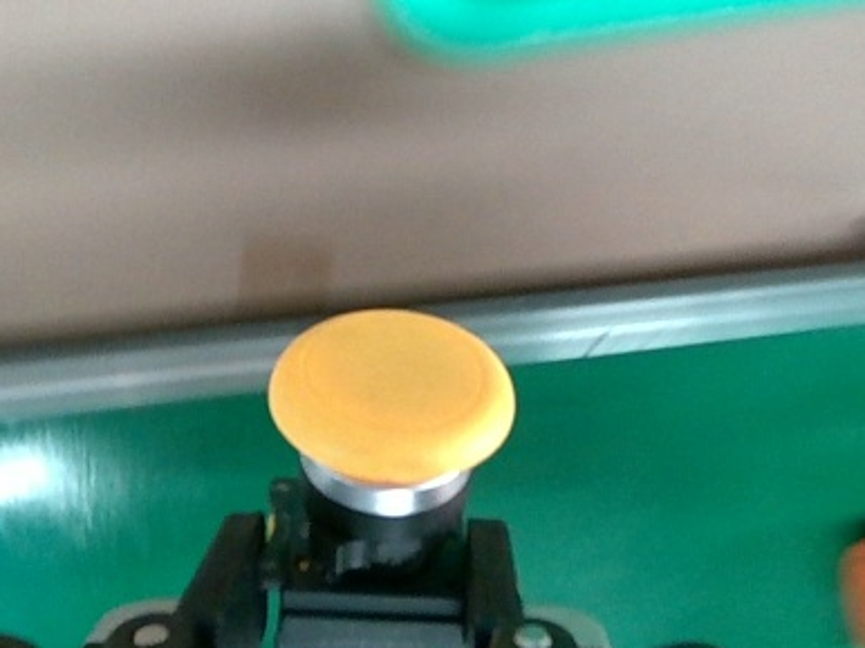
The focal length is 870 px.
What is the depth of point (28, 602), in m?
0.267
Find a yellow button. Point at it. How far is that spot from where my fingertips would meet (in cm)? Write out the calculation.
Where the fingertips would meet: at (369, 570), depth ~ 16.4 cm
Yellow button: at (393, 397), depth ~ 13.3 cm
Ahead = object depth - fingertip depth = 13.3 - 16.4 = -3.1 cm
Right of the fingertips ~ 0.6 cm
Down from the fingertips ~ -3.8 cm
Straight-line distance = sqrt(ahead**2 + right**2 + down**2) = sqrt((-3.1)**2 + 0.6**2 + (-3.8)**2) = 4.9 cm
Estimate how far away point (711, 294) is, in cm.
22.7
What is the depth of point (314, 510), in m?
0.137
